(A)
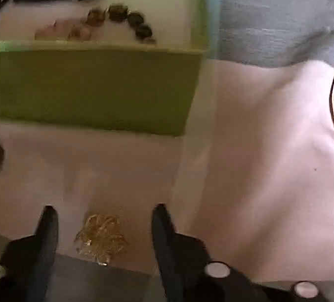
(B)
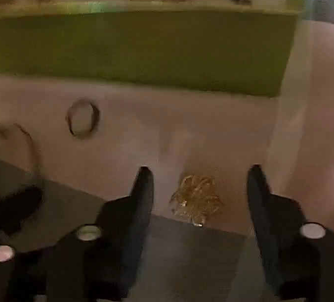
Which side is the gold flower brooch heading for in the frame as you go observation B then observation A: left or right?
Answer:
left
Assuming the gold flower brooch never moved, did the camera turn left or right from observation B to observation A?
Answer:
right
